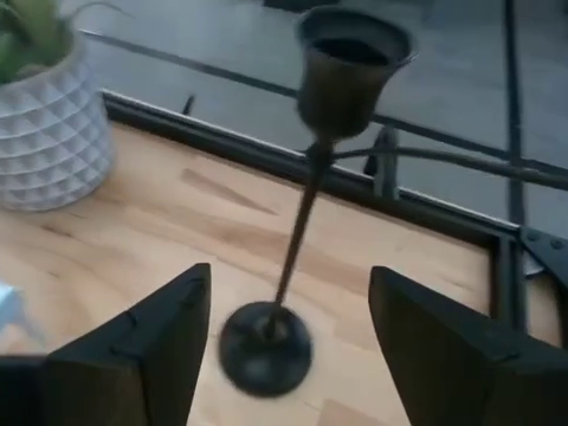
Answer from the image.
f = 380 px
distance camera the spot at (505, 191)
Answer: 1.54 m.
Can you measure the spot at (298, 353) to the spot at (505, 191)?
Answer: 1.53 m.
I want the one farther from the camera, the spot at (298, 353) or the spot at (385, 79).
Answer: The spot at (298, 353).
